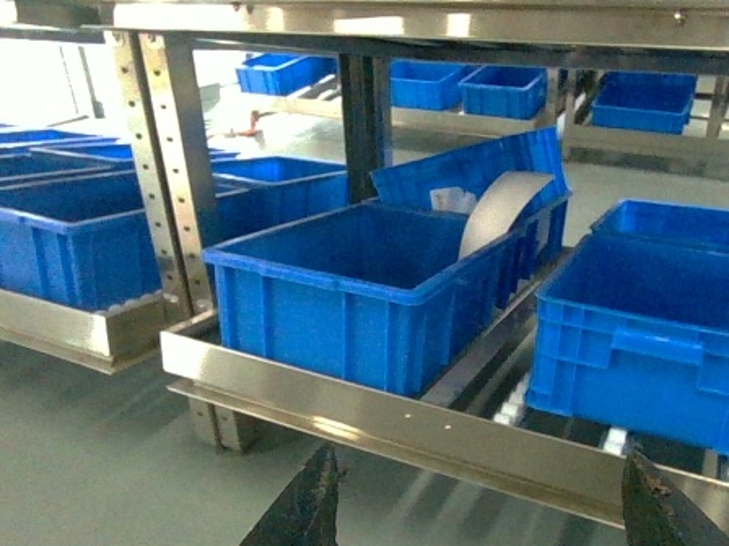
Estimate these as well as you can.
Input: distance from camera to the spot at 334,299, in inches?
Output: 34.0 inches
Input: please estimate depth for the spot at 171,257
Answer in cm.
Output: 115.0 centimeters
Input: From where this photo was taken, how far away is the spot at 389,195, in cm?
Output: 136.9 centimeters
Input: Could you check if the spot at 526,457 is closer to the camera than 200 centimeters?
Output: yes
